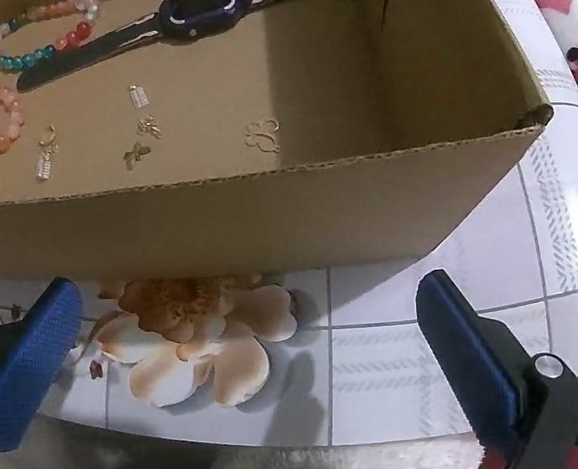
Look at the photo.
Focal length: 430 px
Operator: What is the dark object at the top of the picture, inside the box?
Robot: It is a smartwatch with a dark strap.
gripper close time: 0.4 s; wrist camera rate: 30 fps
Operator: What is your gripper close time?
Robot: My gripper close time is 0.4 s.
Operator: which is deeper the open cardboard box at (147, 232) or the dark smartwatch at (198, 9)
Tell me briefly.
Robot: I think the dark smartwatch.
Operator: For this photo, is pixel (350, 330) or pixel (307, 210) closer to the camera? Tell me briefly.
Robot: Pixel (307, 210), by the look of it.
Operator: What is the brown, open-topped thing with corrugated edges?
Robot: A cardboard box
Operator: dist pixel (307, 210) to the open cardboard box at (147, 232)? Tell me briefly.
Robot: Close to 1.8 inches.
Operator: dist pixel (350, 330) to the dark smartwatch at (198, 9)? Tell me briefly.
Robot: Close to 7.7 inches.
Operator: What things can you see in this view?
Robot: Cardboard box, smartwatch, beaded bracelets, small gold charms, flower-patterned table covering, gripper fingers
